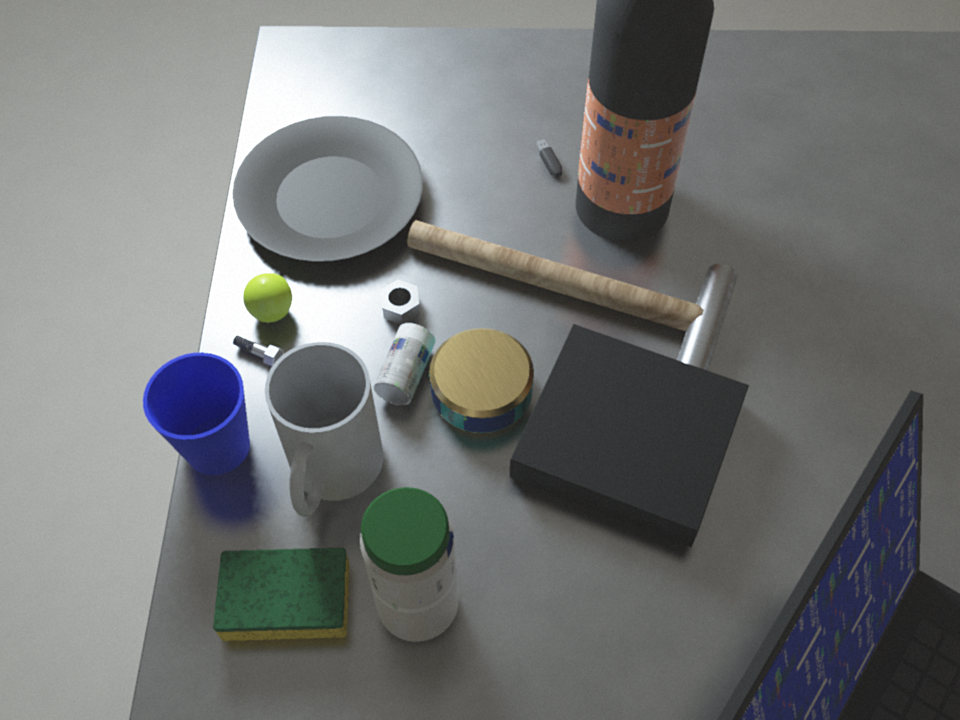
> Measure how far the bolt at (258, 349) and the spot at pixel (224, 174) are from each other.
1172 mm
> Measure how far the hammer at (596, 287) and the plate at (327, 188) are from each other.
278 mm
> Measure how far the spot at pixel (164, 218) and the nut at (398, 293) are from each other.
1131 mm
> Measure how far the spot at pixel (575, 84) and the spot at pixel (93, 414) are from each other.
1029 mm
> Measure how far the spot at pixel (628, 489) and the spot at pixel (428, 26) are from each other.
1607 mm
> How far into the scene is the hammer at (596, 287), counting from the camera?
919 mm
